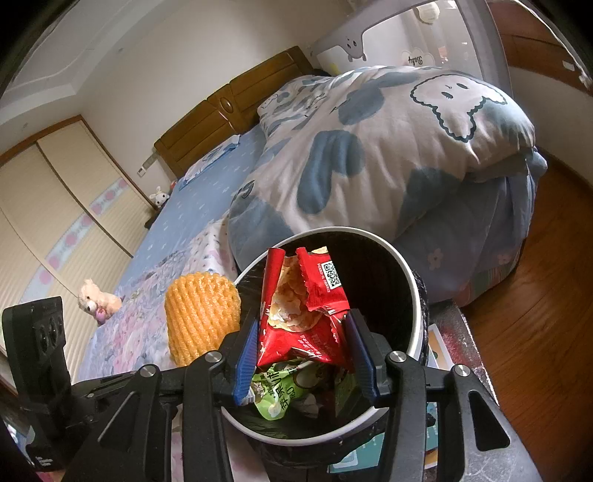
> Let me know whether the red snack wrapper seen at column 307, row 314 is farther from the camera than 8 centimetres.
Yep
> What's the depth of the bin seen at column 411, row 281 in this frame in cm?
14.3 centimetres
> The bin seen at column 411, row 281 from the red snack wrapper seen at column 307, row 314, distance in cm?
8.0 centimetres
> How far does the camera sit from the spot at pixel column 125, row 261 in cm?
174.5 centimetres
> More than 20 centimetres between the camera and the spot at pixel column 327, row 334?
Nope
